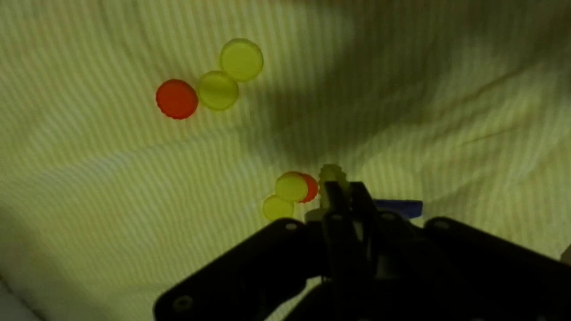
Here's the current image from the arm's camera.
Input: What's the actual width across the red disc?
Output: 3.3 centimetres
